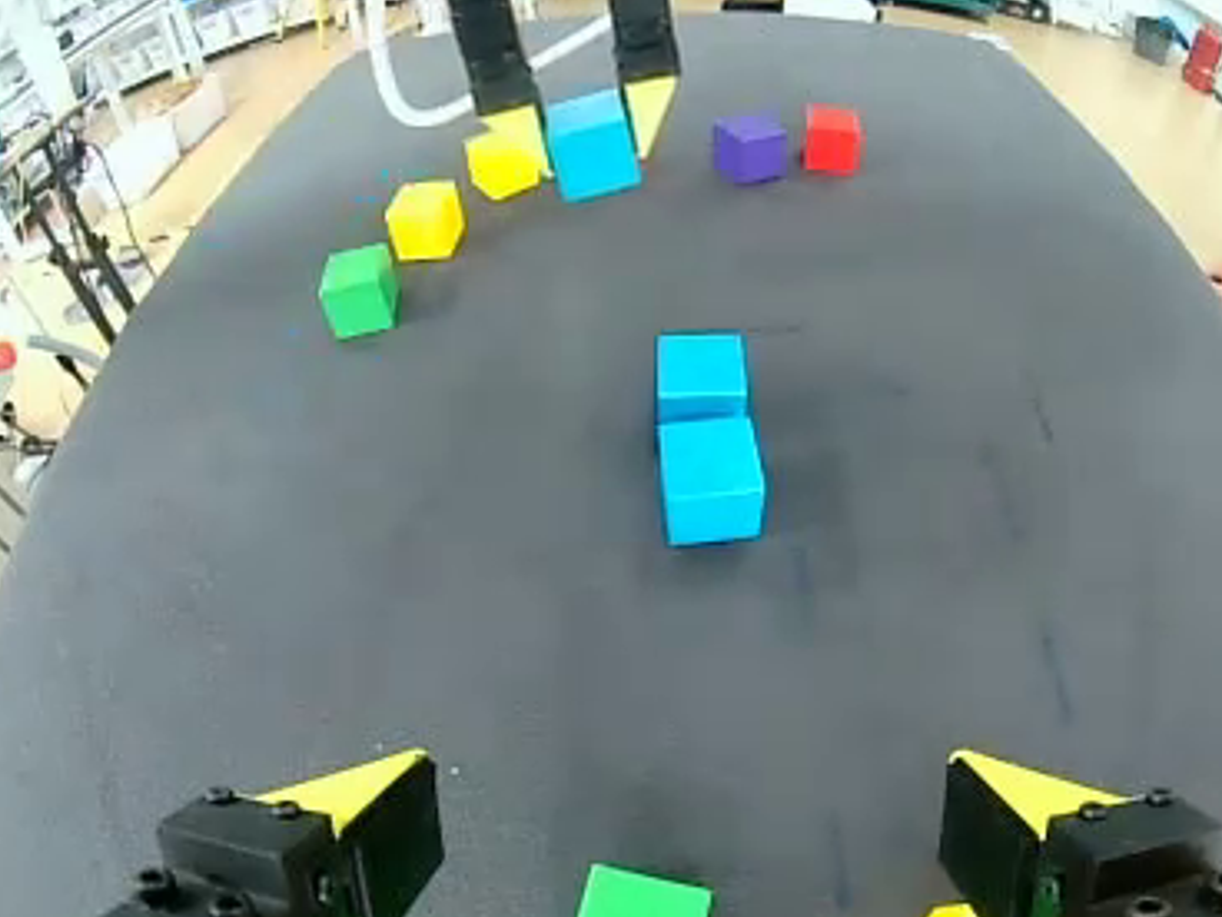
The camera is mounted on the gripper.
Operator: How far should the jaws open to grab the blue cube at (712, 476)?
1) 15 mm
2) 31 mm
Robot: 2)
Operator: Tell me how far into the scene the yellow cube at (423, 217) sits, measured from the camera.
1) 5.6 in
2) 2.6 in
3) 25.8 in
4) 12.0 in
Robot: 4)
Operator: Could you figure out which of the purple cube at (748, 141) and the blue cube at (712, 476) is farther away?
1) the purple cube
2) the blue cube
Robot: 1)
